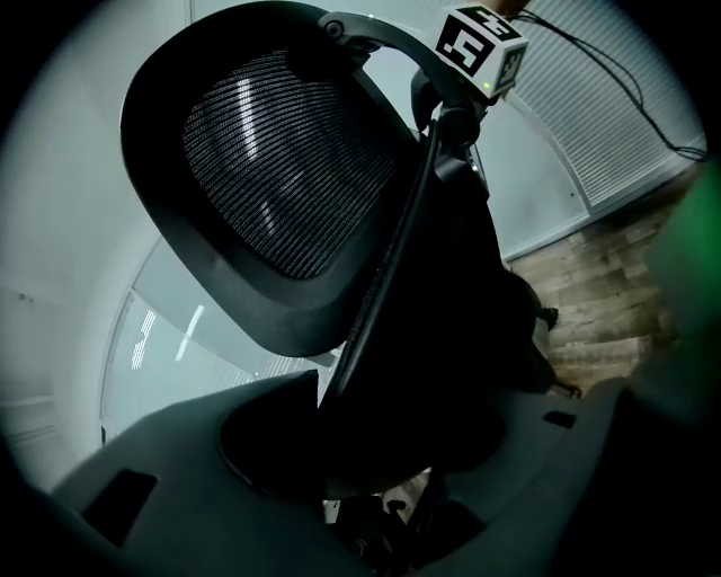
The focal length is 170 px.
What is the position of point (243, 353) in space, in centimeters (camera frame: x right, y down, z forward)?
(-71.6, 39.9, 88.9)

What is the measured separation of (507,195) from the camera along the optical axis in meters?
0.630

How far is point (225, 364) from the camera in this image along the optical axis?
0.835 metres

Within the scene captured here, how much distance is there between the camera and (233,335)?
89.5 centimetres

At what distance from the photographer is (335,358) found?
1.007m

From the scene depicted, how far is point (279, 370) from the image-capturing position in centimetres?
93.1

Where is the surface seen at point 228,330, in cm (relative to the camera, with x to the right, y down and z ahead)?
(-82.6, 26.5, 89.0)

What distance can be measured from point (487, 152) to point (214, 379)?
6.164ft

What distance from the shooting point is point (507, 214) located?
28.21 inches

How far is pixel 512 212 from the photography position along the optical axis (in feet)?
2.275

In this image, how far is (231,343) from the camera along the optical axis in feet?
2.884

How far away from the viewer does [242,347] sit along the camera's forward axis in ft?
2.937

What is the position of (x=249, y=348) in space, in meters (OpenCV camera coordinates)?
(-0.682, 0.372, 0.907)
